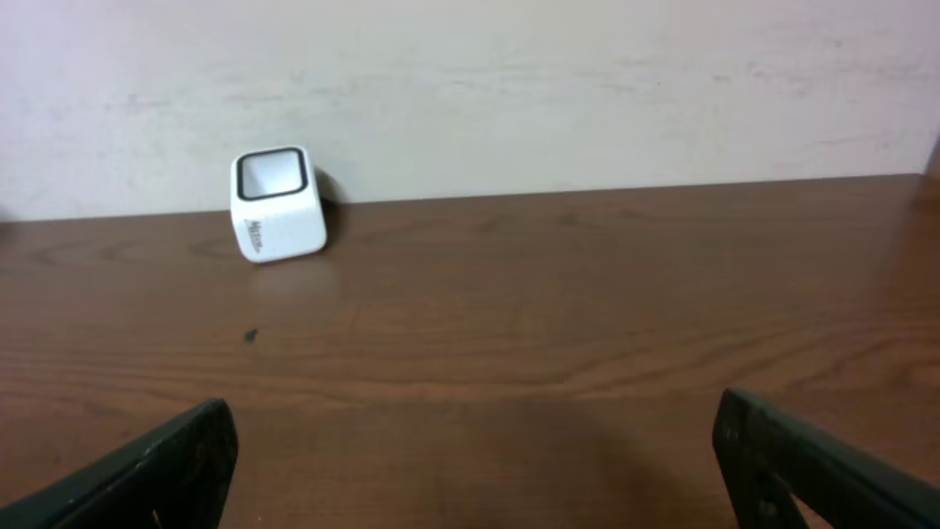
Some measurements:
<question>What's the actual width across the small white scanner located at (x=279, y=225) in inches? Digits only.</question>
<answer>3.3</answer>
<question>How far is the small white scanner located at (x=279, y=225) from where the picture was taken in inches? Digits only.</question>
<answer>18.8</answer>
